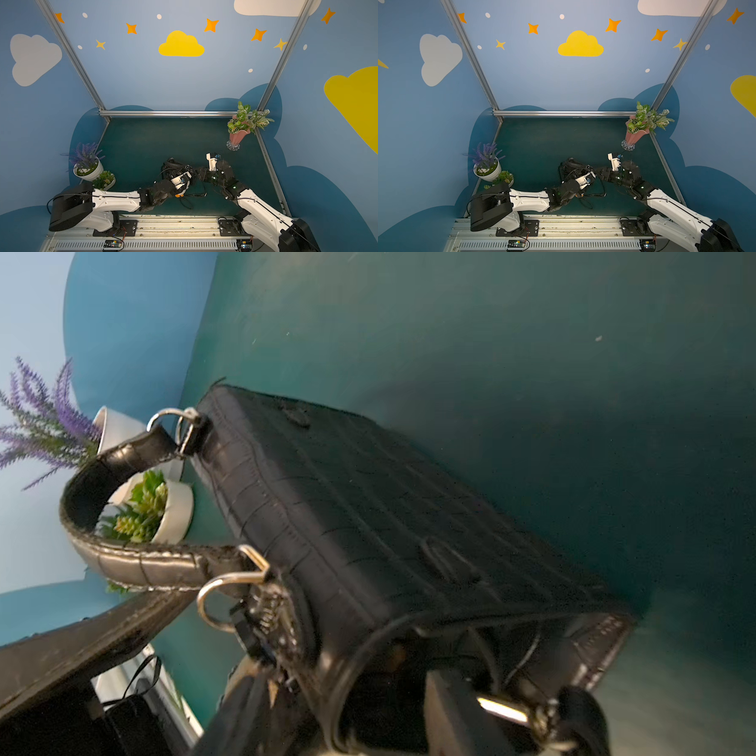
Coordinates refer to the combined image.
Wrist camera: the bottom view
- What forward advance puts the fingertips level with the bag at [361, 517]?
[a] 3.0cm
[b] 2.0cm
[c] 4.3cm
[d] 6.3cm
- d
